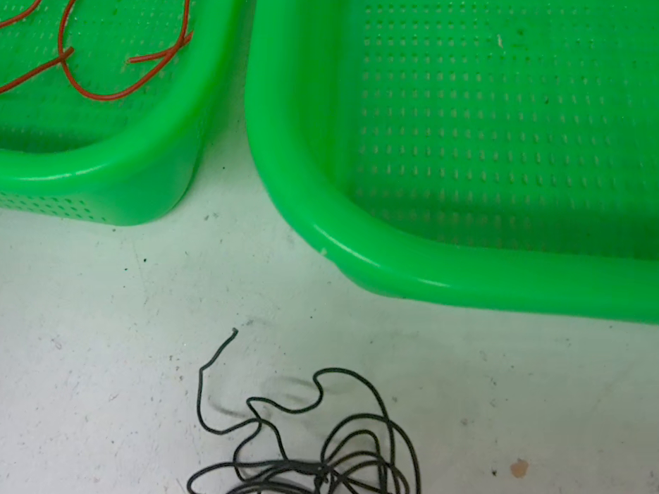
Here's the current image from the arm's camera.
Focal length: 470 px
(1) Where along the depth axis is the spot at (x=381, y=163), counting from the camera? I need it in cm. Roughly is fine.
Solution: 27 centimeters
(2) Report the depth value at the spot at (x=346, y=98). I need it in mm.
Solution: 285 millimeters
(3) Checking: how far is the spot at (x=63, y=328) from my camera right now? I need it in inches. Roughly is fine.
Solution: 9 inches
